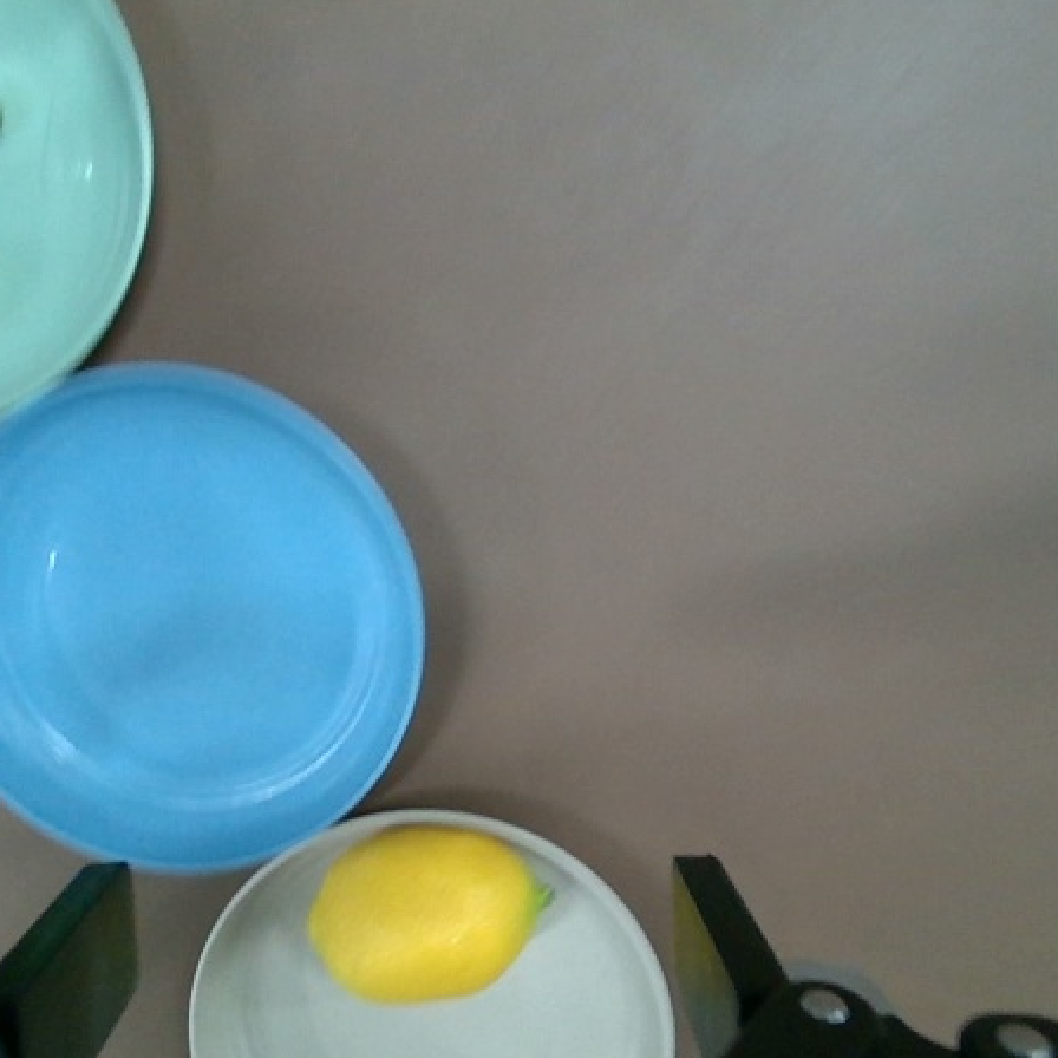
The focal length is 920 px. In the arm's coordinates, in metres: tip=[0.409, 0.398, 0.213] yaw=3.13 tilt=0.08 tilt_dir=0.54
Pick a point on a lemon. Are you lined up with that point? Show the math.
Lemon: at (423, 912)
Where the gripper would land: (469, 608)
Error right in the picture ≈ -0.016 m
Error up in the picture ≈ -0.104 m
Picture right, in the arm's axes = (cos(yaw), sin(yaw)) = (cos(3.13), sin(3.13)) = (-1.000, 0.012)
Picture up, in the arm's axes = (-sin(yaw), cos(yaw)) = (-0.012, -1.000)
Move = error right * picture right + error up * picture up = -0.016 * (-1.000, 0.012) + (-0.104) * (-0.012, -1.000) = (0.017, 0.104) m
Target = tip + move = (0.409, 0.398) + (0.017, 0.104) = (0.426, 0.502) m
Length of the move = sqrt(0.017^2 + 0.104^2) = 0.105 m
Lined up (within 0.02 m)? 0.105 >= 0.02, so no
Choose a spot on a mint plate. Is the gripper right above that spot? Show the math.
Mint plate: at (57, 183)
Where the gripper would land: (469, 608)
Error right in the picture ≈ -0.159 m
Error up in the picture ≈ 0.168 m
Picture right, in the arm's axes = (cos(yaw), sin(yaw)) = (cos(3.13), sin(3.13)) = (-1.000, 0.012)
Picture up, in the arm's axes = (-sin(yaw), cos(yaw)) = (-0.012, -1.000)
Move = error right * picture right + error up * picture up = -0.159 * (-1.000, 0.012) + 0.168 * (-0.012, -1.000) = (0.157, -0.170) m
Target = tip + move = (0.409, 0.398) + (0.157, -0.170) = (0.566, 0.228) m
Length of the move = sqrt(0.157^2 + (-0.170)^2) = 0.231 m
Lined up (within 0.02 m)? 0.231 >= 0.02, so no
